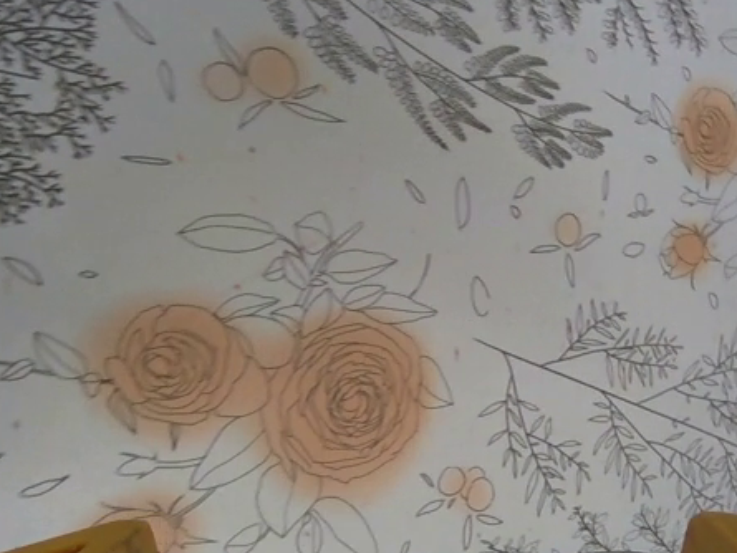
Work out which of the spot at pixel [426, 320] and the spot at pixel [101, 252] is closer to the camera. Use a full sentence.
Between the spot at pixel [101, 252] and the spot at pixel [426, 320], the nearer to the camera turns out to be the spot at pixel [101, 252].

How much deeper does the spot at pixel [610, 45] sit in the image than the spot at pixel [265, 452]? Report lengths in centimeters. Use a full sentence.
The depth gap between the spot at pixel [265, 452] and the farther spot at pixel [610, 45] is 3.3 cm.

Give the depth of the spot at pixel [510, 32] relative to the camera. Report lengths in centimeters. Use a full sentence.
The depth of the spot at pixel [510, 32] is 17.0 cm.

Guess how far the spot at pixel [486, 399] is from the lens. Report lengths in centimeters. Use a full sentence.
Measured from the camera, the spot at pixel [486, 399] is 17.4 cm away.

